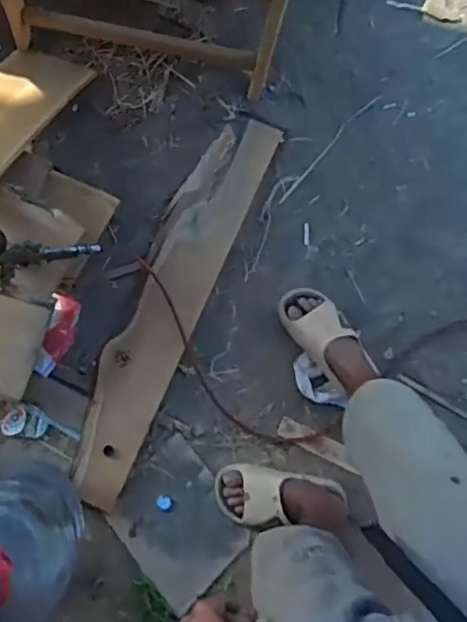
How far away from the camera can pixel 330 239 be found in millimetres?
1387

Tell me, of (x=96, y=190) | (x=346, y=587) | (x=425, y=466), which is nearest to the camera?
(x=425, y=466)

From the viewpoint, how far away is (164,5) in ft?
4.379

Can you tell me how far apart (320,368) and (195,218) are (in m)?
0.409

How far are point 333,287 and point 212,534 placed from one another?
22.01 inches

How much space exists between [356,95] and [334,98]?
5.0 cm

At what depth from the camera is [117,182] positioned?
1337 millimetres

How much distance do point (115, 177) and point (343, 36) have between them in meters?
0.635

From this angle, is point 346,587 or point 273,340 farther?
point 273,340

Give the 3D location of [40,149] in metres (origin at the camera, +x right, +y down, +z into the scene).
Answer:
(-0.450, -0.375, 1.334)

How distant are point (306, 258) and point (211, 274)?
21.3 centimetres

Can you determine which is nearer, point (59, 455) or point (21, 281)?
point (21, 281)

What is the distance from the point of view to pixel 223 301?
137.2cm

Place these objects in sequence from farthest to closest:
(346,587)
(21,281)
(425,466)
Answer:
1. (21,281)
2. (346,587)
3. (425,466)

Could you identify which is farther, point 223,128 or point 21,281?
point 223,128

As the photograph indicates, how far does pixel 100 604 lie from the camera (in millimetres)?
1275

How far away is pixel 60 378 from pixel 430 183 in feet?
3.022

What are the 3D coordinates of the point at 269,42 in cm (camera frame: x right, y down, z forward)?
(7.5, -54.3, 116.7)

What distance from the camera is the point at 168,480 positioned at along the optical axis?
133.0 cm

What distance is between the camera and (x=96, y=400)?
1289 mm

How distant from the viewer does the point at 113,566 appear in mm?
1291

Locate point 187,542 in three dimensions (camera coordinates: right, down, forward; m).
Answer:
(-0.101, 0.442, 1.322)

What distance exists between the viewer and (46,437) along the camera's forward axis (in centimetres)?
131.6
